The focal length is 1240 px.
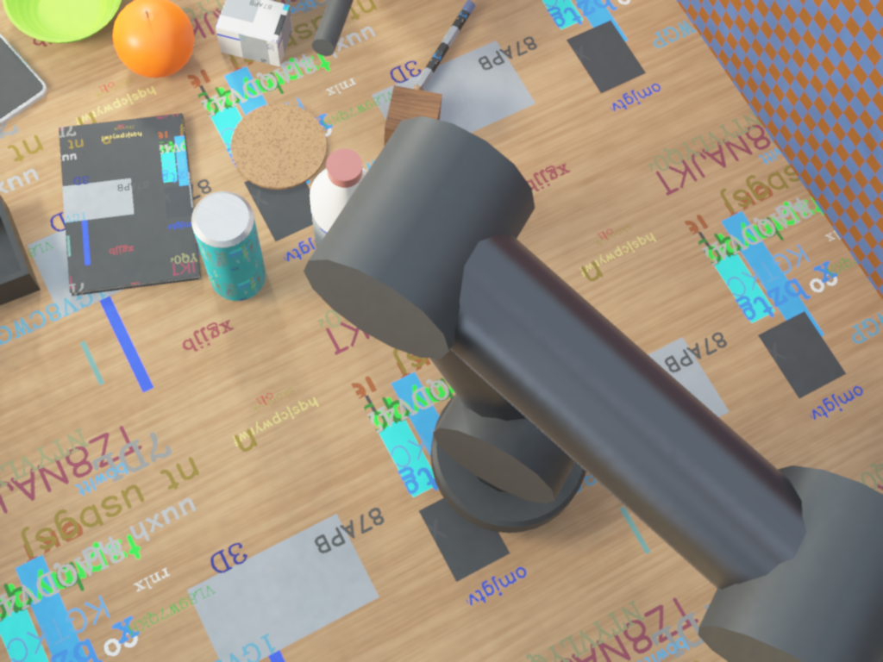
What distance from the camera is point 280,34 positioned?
4.053 ft

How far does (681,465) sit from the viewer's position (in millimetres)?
756

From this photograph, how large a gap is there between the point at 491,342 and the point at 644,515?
14.6 centimetres

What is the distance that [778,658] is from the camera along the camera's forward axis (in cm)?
74.5

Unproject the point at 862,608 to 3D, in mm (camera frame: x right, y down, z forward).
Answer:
(250, 165, 737)

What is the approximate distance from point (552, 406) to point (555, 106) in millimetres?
573

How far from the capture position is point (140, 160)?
1215 mm

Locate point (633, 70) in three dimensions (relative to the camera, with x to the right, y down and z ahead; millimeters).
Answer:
(199, -271, 1289)

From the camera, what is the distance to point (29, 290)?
3.824 ft

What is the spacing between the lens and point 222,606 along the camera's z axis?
1.082 m

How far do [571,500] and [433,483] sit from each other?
0.127 meters

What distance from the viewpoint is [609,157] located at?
1.253 metres

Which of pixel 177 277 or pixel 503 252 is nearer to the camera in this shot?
pixel 503 252

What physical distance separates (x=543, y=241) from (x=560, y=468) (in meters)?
0.340

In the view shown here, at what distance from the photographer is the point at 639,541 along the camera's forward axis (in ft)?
3.673

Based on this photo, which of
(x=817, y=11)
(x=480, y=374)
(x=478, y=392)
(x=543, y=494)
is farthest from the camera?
(x=817, y=11)

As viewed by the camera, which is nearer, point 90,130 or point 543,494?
point 543,494

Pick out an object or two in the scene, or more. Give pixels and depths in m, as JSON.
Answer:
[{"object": "box", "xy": [254, 29], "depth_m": 1.231}, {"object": "can", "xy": [229, 245], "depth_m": 1.057}]
